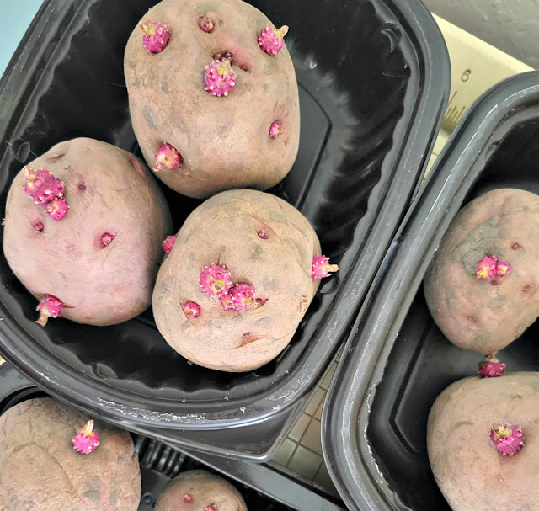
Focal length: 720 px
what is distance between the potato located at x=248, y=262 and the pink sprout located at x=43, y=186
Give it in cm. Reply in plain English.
Measured point to point, the potato located at x=248, y=262 and the pink sprout located at x=43, y=186 are 8.5 centimeters apart.
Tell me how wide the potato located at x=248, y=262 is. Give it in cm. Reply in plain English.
Edge to edge, the potato located at x=248, y=262 spans 5.7 centimeters.
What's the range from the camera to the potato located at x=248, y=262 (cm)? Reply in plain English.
From where the picture was taken, the potato located at x=248, y=262 is about 27.4 centimeters away.
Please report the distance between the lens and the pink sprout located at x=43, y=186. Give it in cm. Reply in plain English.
From the look of it, the pink sprout located at x=43, y=186 is 27.8 centimeters from the camera.
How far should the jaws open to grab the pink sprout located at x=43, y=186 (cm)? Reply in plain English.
To grasp the pink sprout located at x=43, y=186, the gripper must open about 1.3 centimeters.
